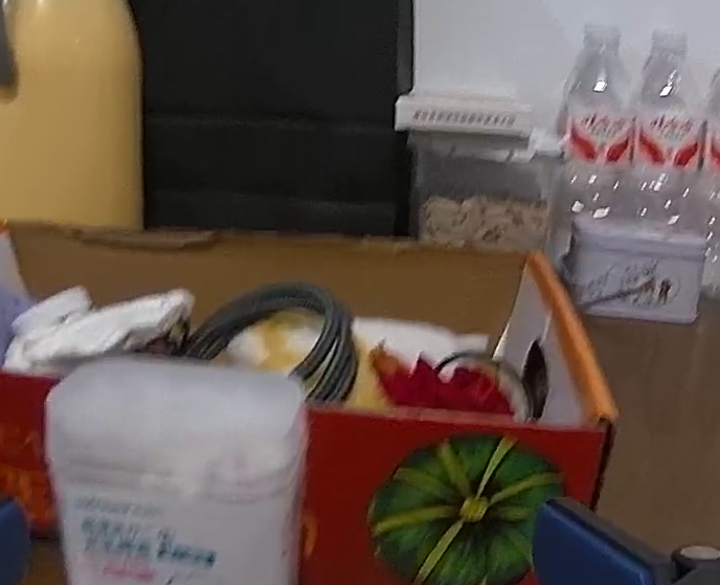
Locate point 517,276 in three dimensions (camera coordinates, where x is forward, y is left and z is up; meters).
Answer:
(0.429, -0.088, 0.009)

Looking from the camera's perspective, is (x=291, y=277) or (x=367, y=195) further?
(x=367, y=195)

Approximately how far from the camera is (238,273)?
447mm

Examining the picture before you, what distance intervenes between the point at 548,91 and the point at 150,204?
366 mm

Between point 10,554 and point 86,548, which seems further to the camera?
point 86,548

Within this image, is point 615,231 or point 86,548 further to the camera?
point 615,231

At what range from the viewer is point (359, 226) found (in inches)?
23.92

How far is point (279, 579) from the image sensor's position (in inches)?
7.51

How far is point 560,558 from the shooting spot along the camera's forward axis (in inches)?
4.76

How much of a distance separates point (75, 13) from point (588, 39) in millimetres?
418

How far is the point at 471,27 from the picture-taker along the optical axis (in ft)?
2.192

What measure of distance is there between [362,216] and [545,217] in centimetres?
14.1

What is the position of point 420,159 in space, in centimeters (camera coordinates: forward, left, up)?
(58.3, -4.6, 10.0)

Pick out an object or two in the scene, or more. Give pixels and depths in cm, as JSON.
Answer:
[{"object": "frosted plastic cotton-swab container", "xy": [176, 522], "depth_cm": 18.1}]

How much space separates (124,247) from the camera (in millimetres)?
450

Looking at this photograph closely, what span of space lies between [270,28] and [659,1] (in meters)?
0.348

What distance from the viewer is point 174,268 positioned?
451 millimetres

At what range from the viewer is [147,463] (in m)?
0.179
